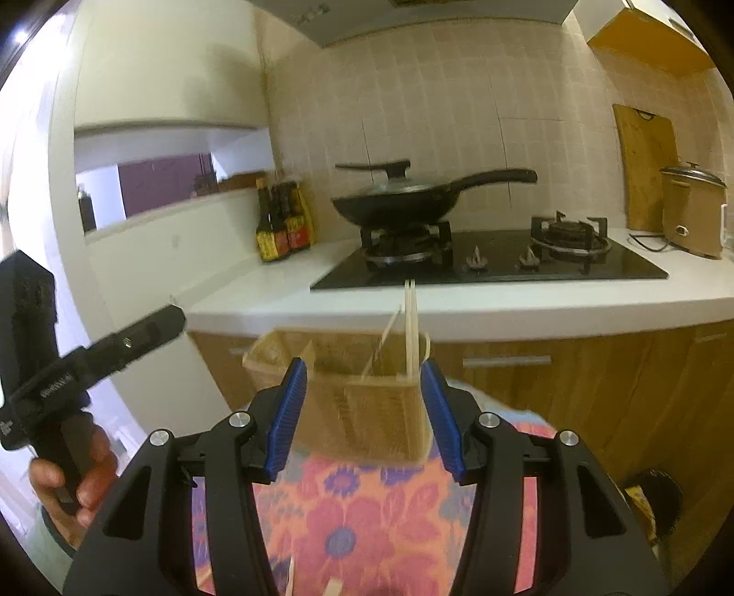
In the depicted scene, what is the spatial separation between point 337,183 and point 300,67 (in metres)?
0.512

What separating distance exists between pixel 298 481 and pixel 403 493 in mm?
124

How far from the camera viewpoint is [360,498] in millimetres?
249

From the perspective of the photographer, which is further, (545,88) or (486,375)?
(545,88)

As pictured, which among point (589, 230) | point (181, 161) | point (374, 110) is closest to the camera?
point (589, 230)

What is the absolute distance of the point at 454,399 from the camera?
92mm

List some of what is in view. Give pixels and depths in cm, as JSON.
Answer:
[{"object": "floral cloth", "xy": [358, 518], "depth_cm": 22.5}, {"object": "tan woven utensil holder", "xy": [367, 413], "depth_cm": 24.7}]

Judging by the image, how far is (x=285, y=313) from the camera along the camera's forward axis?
466 millimetres

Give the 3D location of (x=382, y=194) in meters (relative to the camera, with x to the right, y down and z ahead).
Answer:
(0.032, -0.198, 0.513)

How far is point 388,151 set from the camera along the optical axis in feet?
2.792

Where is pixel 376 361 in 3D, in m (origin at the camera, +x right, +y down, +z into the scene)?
(0.011, 0.068, 0.298)

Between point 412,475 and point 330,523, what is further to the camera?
point 412,475

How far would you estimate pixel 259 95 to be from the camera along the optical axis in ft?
2.687

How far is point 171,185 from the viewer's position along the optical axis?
3.830ft

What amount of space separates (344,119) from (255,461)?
1023mm

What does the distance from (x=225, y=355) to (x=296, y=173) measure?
71.5 centimetres

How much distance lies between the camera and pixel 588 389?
1.202 ft

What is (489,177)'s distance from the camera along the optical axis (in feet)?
1.373
